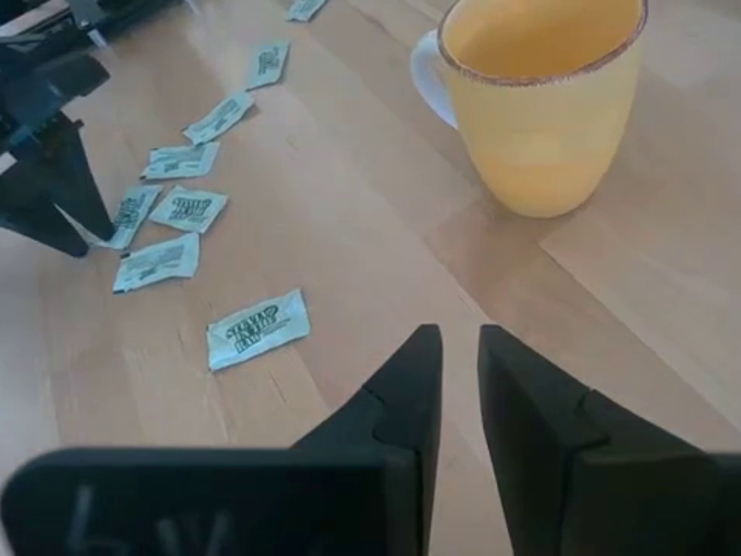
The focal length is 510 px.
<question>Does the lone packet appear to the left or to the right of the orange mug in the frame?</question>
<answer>Left.</answer>
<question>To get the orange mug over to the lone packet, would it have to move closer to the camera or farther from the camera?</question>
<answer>Farther.</answer>
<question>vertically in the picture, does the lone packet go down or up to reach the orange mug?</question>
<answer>Up.</answer>
